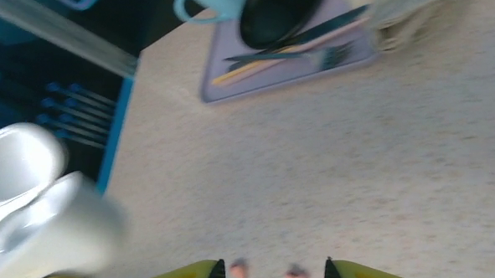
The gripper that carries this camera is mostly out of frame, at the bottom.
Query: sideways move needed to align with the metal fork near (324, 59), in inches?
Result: Estimate: 2.3 inches right.
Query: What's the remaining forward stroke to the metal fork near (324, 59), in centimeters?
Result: Close to 31.2 centimeters.
